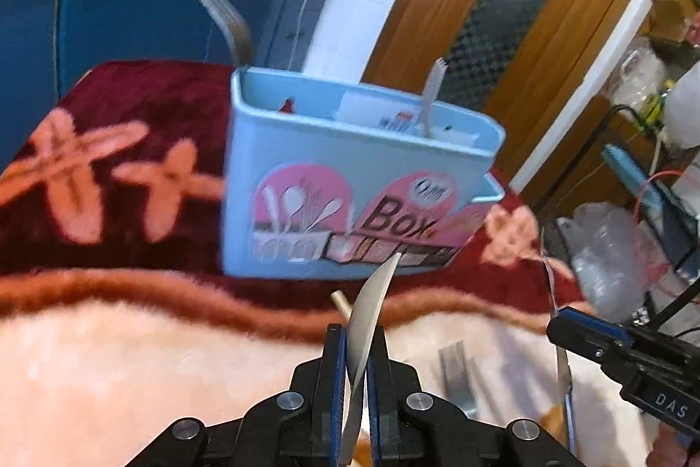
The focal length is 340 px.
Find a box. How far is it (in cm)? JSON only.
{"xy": [344, 178], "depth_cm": 16.4}
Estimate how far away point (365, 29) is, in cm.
128.6
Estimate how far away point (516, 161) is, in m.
1.443
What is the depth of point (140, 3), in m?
0.440
